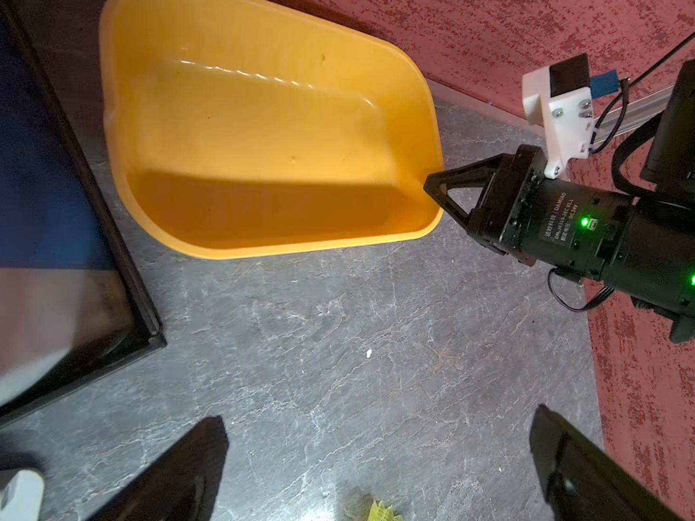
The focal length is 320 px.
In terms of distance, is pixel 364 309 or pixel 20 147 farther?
pixel 364 309

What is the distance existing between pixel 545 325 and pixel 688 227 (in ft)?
1.091

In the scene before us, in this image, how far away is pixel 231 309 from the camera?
0.843 ft

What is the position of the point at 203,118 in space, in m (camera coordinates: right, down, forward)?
(-0.111, -0.105, 0.260)

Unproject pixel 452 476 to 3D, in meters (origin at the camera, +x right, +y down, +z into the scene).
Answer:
(0.116, 0.219, 0.343)

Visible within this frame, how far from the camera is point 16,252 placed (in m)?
0.138

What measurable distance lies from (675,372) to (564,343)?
191 mm

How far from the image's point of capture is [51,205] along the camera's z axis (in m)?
0.166

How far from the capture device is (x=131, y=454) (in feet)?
0.726

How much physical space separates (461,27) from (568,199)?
0.811 feet

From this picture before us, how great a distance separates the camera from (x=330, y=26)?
24.9cm

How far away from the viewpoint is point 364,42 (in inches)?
10.48

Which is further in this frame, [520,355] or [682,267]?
[520,355]

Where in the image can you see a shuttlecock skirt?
[384,520]

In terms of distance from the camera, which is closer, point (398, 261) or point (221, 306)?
point (221, 306)

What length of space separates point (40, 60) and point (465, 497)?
503mm

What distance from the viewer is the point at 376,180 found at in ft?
1.090

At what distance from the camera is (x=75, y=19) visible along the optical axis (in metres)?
0.230
